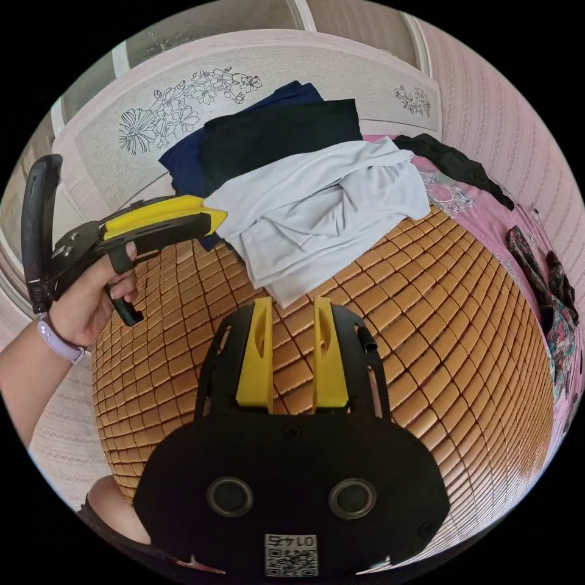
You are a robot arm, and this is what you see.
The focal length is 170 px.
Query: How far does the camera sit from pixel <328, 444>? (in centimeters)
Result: 4.0
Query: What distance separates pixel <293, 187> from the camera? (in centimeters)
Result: 17.2
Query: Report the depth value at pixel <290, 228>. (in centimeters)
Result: 17.7
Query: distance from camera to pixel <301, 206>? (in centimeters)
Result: 18.2
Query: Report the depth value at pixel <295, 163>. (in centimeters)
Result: 16.3
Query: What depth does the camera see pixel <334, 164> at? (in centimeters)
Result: 16.9
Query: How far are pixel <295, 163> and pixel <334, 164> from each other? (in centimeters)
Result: 4.9
